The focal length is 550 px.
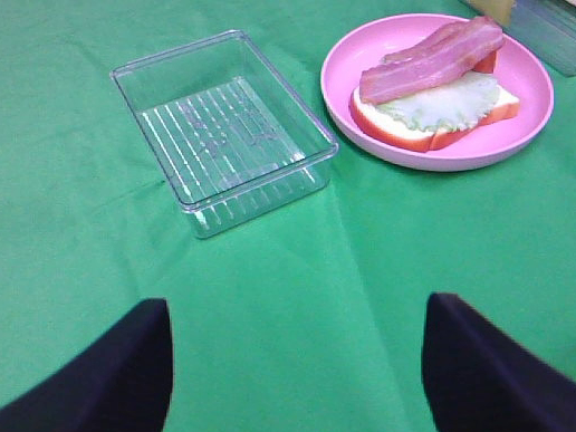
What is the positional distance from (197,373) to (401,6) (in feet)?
1.574

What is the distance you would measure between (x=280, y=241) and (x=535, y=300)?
19.1cm

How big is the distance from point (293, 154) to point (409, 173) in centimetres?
10.4

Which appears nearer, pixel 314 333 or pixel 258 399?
pixel 258 399

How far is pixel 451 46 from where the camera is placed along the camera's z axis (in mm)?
495

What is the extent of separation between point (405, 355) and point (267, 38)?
38.5 cm

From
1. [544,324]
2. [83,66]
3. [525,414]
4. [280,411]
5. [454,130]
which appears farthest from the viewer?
[83,66]

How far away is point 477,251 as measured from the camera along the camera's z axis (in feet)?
1.392

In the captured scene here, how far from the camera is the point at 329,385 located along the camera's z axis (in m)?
0.365

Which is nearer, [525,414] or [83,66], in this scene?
[525,414]

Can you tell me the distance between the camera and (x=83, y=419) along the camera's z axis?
75mm

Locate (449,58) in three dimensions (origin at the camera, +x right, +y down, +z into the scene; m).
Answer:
(0.146, -0.143, 0.493)

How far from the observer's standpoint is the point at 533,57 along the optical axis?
1.718ft

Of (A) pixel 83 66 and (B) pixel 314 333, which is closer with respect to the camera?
(B) pixel 314 333

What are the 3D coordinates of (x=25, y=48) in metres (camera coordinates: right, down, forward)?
(-0.289, -0.184, 0.607)

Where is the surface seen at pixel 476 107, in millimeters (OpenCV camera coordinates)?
(168, -97, 488)

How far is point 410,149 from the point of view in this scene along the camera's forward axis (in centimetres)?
47.8

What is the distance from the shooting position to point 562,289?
40.2cm

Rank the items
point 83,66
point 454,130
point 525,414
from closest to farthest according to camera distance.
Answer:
point 525,414 → point 454,130 → point 83,66

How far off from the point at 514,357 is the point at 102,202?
0.424m

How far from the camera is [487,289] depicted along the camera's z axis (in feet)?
1.326

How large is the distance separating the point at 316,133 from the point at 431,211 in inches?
4.48

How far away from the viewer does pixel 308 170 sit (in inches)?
17.23
